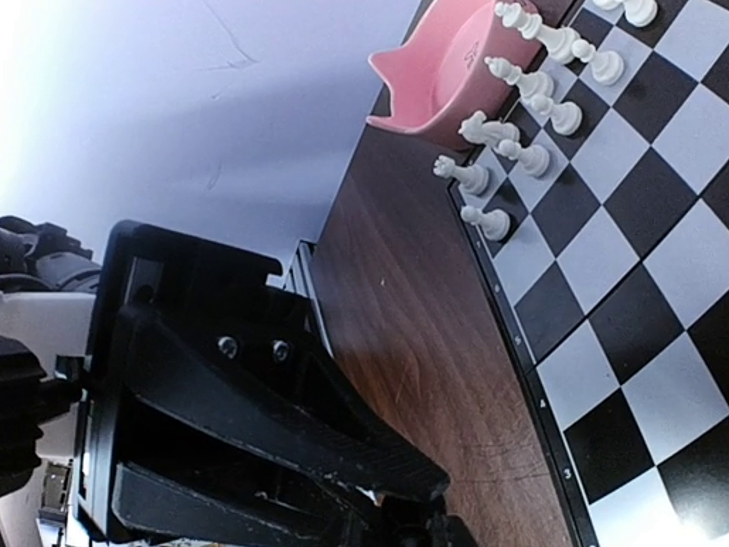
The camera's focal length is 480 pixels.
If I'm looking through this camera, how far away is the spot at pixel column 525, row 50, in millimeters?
249
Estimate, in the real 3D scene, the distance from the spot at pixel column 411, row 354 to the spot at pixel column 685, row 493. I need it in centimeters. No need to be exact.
22
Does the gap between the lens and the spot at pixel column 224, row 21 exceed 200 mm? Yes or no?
Yes.
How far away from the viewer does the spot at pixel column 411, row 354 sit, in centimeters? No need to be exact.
32
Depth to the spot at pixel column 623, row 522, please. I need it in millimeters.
129
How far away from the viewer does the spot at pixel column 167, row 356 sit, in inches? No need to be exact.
4
